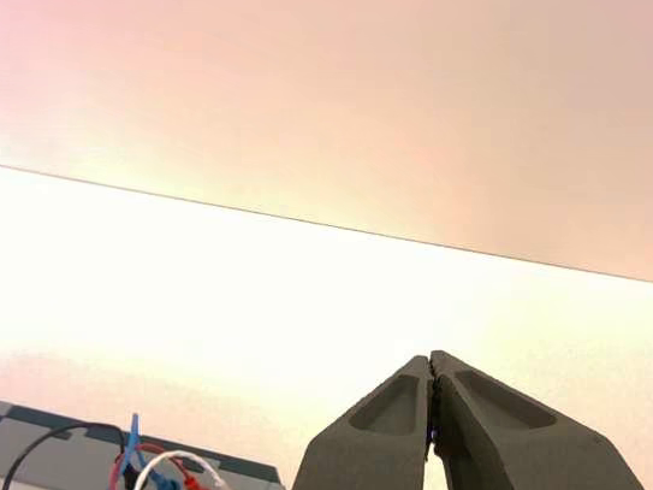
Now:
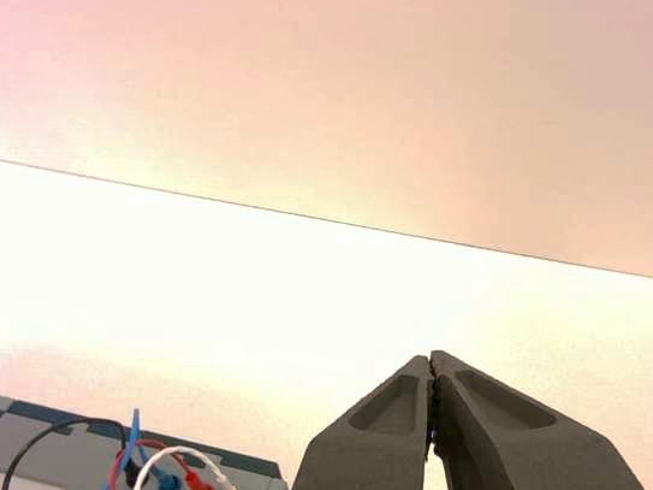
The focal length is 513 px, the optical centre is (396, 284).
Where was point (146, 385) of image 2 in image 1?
[145, 390]
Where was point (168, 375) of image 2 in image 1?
[167, 379]
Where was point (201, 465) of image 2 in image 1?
[199, 469]
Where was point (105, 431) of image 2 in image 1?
[103, 436]
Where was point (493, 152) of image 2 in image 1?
[491, 157]
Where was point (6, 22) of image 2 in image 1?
[6, 28]
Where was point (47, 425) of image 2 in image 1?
[46, 430]
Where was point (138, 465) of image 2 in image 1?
[137, 470]
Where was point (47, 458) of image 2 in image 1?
[46, 463]
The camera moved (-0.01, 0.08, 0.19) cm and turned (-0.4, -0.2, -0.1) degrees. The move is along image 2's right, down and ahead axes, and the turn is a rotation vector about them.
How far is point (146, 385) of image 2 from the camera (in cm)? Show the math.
Same point in image 1: (145, 390)
Lens distortion: small
Without the rotation = (145, 390) rotated by (0.4, 0.2, 0.1) degrees = (147, 386)
Shift in x = 147 - 146 = 1 px, too small to triangulate
Depth ≈ 46.7 cm
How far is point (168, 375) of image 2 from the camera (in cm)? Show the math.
Same point in image 1: (167, 379)
Lens distortion: small
Without the rotation = (167, 379) rotated by (0.4, 0.2, 0.1) degrees = (169, 375)
Shift in x = 169 - 168 = 1 px, too small to triangulate
Depth ≈ 47.6 cm
